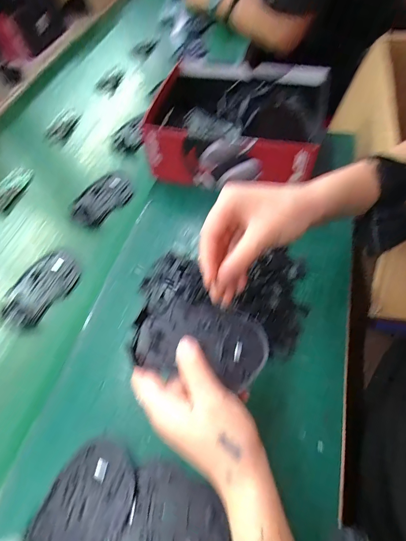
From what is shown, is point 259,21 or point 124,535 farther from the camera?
point 259,21

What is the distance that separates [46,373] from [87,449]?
0.11 meters

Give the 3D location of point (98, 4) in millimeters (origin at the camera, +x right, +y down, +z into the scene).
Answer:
(-354, -903, 1040)

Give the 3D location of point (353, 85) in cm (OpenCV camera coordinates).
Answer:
(34.9, -43.0, 71.1)

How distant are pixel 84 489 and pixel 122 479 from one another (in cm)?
3.6

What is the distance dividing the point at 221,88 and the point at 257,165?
0.18 metres

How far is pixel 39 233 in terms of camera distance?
467 mm

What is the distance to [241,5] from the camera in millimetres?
722

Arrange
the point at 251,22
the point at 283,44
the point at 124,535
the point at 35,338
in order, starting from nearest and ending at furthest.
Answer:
1. the point at 124,535
2. the point at 35,338
3. the point at 283,44
4. the point at 251,22

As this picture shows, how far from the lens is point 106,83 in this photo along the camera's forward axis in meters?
0.65

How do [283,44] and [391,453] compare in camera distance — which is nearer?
[391,453]

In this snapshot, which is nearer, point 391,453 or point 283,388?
point 283,388

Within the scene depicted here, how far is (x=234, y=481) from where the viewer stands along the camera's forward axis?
21.7 cm

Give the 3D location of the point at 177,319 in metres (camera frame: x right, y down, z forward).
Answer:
(-0.023, 0.045, 0.283)

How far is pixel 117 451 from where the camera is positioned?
288 mm

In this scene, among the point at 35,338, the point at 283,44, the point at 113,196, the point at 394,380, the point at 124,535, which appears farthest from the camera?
the point at 283,44

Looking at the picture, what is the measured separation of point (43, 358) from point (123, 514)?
0.608 feet

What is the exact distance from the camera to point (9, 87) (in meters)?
0.68

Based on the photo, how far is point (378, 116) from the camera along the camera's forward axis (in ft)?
2.95

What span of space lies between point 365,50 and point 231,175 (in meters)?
0.39

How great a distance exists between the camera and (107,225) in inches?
18.31

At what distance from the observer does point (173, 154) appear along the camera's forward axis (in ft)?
1.43

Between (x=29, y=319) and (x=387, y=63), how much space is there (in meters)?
0.79
